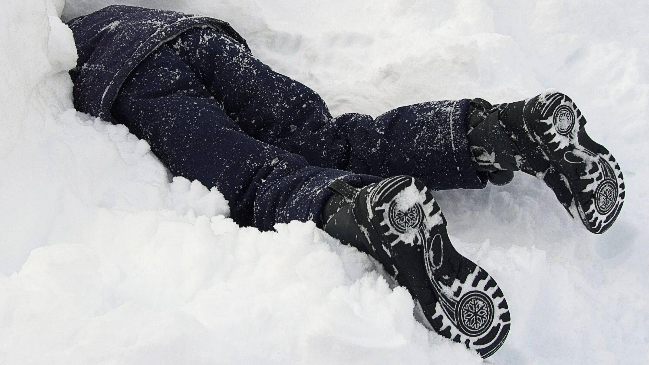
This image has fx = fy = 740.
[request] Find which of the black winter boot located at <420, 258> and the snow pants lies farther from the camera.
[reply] the snow pants
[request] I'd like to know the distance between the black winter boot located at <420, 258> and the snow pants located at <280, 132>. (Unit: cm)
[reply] approx. 34.6 cm
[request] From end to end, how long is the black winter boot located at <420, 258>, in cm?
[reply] approx. 23.9 cm
